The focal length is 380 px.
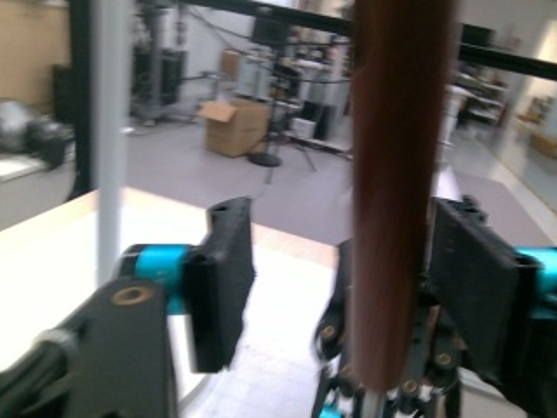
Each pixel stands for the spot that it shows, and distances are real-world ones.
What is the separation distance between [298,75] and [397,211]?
368.7cm

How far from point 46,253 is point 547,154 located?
516.9 cm

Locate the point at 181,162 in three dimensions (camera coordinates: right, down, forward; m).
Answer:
(-0.686, -0.330, 2.765)

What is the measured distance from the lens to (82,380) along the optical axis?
0.051 meters

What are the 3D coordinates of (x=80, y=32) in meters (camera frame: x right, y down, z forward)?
(-0.669, -0.602, 1.327)

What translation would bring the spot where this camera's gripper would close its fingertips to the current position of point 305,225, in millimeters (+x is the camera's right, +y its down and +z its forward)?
(147, 91, 2124)

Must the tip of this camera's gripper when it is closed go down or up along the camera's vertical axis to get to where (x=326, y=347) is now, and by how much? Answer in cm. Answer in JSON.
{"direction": "down", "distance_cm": 6.4}

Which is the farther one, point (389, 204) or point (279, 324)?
point (279, 324)

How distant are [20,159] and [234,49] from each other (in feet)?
7.468

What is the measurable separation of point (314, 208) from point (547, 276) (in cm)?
241.6

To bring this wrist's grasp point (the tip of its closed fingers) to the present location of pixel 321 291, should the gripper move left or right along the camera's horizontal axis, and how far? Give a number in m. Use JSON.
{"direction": "right", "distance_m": 0.040}

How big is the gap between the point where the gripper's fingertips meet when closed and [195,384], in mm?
276

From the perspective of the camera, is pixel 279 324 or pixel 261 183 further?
pixel 261 183

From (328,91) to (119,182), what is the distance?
3538 mm

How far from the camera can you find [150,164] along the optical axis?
8.691 ft

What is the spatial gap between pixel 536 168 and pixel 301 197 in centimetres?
303.7

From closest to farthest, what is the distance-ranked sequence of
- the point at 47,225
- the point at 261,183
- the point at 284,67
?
the point at 47,225, the point at 261,183, the point at 284,67

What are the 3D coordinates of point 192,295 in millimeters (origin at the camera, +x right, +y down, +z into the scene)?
(-17, 17, 77)

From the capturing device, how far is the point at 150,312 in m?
0.064

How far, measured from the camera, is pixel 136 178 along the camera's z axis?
243.0 centimetres

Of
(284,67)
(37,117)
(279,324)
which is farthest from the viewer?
(284,67)

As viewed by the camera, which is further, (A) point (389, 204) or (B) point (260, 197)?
(B) point (260, 197)

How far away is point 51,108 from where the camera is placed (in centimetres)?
296.8

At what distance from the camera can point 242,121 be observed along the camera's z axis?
9.503ft

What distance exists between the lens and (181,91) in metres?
3.858

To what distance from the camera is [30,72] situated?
2755mm

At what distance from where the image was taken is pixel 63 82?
9.277ft
